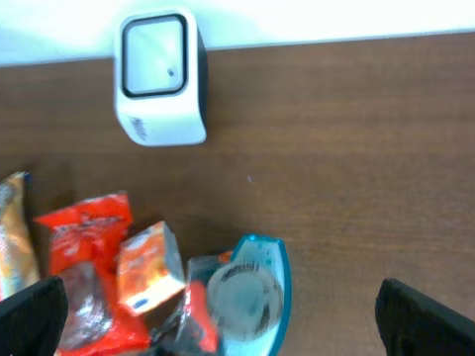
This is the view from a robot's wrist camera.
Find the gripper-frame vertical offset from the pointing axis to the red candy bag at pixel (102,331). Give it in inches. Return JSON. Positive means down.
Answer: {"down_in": 6.3}
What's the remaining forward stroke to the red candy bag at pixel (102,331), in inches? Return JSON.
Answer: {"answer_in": 4.7}
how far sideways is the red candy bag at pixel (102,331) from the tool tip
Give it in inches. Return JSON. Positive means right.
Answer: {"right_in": -3.9}
